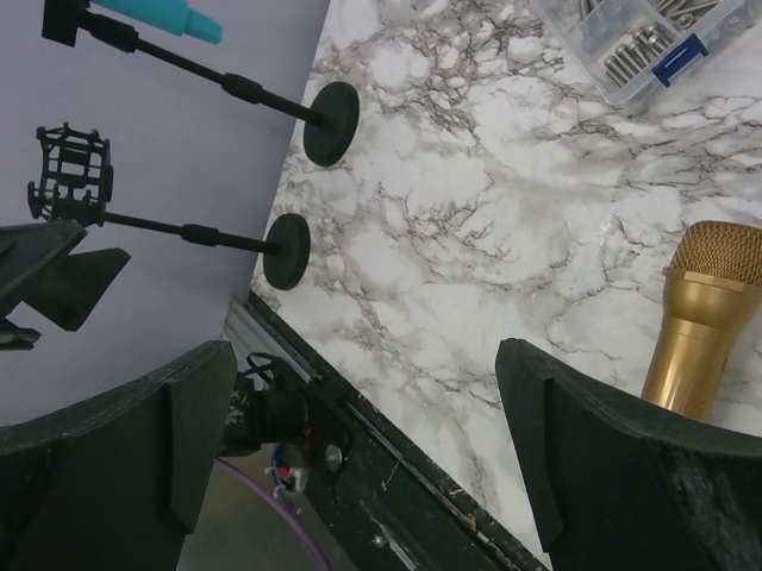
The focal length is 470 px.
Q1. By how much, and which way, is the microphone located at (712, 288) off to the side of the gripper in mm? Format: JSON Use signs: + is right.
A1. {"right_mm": 175}

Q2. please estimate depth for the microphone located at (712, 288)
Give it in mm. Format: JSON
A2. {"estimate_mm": 237}

